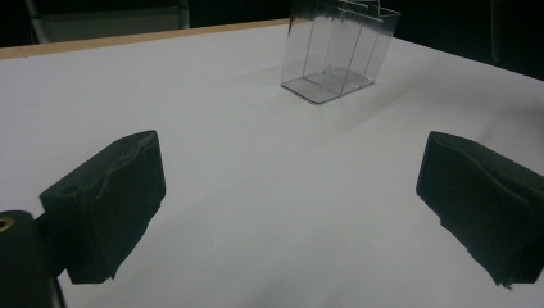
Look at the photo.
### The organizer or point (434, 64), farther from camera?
point (434, 64)

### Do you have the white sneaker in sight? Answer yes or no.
no

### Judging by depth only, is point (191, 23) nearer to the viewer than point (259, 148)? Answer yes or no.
no

